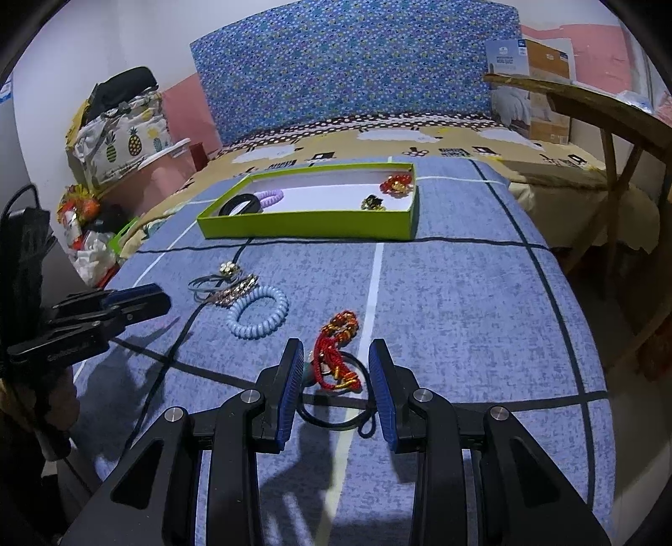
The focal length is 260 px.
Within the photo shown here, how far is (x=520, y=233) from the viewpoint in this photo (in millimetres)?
223

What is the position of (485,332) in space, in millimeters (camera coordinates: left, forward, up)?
(-106, 156, -35)

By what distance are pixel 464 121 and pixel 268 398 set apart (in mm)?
1490

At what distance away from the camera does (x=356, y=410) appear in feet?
0.45

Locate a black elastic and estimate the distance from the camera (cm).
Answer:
(336, 420), 13.3 cm

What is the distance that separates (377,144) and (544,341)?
2.776 ft

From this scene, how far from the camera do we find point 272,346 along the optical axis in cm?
18.1

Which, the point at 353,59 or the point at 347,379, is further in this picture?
the point at 353,59

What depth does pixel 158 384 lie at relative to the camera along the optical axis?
16.3 centimetres

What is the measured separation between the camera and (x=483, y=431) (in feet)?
0.20

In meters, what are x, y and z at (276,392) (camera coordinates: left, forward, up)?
(0.019, 0.080, -0.037)

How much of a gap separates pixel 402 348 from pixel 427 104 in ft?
4.89

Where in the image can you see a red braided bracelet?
(329,355)

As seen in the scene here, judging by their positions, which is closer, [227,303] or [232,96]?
[227,303]

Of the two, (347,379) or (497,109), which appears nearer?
(347,379)

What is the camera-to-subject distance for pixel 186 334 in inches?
7.87

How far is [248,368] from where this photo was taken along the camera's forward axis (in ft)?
0.55

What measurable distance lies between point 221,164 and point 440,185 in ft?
3.41

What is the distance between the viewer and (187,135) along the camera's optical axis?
131.7 cm
